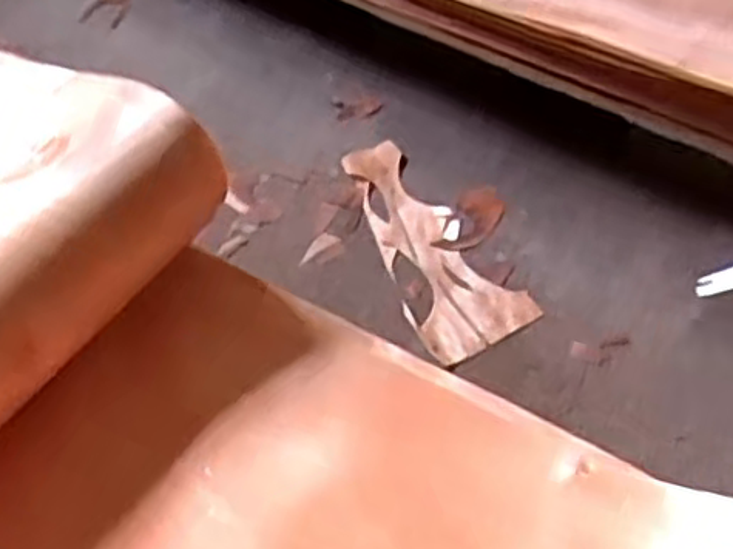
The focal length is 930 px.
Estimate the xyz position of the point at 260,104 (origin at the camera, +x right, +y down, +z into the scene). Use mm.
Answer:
(-236, -379, 2075)

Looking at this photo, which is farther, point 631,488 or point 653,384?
point 653,384

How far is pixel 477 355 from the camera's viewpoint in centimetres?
160.9

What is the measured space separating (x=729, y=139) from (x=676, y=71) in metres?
0.131

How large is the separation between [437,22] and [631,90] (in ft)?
1.273

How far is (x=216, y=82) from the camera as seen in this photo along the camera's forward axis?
2.084 meters

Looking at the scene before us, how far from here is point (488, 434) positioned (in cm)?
70.4

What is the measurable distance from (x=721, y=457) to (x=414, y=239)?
26.78 inches

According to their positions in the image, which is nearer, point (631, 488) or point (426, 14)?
point (631, 488)

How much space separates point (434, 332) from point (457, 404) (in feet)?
3.102

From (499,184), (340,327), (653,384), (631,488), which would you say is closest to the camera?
(631,488)

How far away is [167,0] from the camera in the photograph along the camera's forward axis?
2480mm

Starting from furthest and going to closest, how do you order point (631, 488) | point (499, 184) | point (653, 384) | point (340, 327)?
1. point (499, 184)
2. point (653, 384)
3. point (340, 327)
4. point (631, 488)

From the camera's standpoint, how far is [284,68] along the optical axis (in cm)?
208.6

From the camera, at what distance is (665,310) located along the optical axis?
1.576 meters

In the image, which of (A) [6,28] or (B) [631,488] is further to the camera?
(A) [6,28]

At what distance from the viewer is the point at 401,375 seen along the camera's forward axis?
739 millimetres

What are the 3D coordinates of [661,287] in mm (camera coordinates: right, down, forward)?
(503, 22, 1592)

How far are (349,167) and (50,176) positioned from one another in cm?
125.9

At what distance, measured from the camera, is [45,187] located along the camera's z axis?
2.286 feet

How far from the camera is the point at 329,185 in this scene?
186.3 centimetres

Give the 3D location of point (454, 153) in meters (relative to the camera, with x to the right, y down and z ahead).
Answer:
(0.184, -0.253, 1.953)

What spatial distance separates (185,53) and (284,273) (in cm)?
63.9
